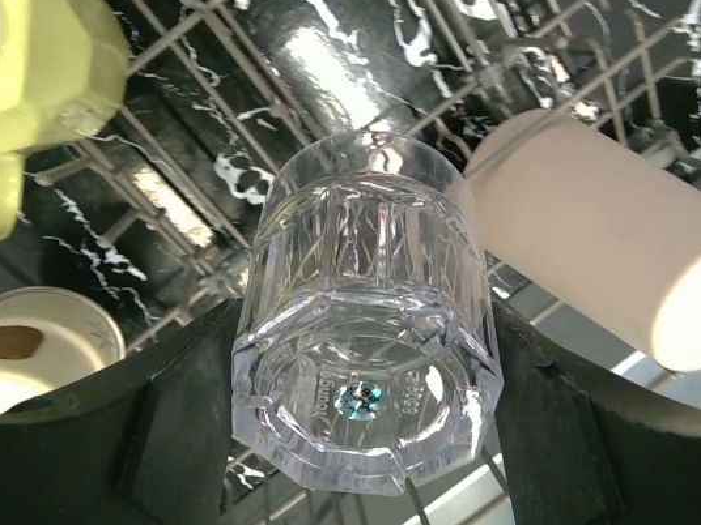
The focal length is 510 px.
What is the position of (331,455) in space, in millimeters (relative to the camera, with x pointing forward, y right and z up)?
(126, -5, -47)

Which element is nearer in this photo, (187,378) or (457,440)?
(187,378)

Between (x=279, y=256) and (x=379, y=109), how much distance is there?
200 mm

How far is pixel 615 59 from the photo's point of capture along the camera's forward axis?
0.315m

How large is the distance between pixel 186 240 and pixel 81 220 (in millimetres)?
59

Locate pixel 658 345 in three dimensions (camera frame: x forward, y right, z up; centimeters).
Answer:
(17.9, 11.2, -3.0)

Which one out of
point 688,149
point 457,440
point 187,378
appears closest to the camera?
point 187,378

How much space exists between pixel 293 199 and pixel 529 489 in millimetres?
91

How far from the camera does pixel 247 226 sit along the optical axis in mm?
318

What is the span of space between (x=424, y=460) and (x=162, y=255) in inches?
9.39

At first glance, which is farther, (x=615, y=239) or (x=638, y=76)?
(x=638, y=76)

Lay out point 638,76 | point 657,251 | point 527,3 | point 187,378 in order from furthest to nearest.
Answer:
point 638,76 > point 527,3 > point 657,251 > point 187,378

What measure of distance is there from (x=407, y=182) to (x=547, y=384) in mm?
73

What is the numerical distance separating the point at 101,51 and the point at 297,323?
13.8cm

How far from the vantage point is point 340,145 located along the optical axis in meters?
0.157

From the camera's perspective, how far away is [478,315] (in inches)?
4.74

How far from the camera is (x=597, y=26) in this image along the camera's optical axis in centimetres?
30.5

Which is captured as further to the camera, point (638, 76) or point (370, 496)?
point (370, 496)

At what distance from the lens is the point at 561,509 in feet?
0.267

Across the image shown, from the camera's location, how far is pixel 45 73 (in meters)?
0.147

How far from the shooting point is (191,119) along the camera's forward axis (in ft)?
0.948

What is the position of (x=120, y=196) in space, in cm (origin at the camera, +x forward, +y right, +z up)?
(29.9, -13.2, 3.8)

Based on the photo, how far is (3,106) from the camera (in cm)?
14.2
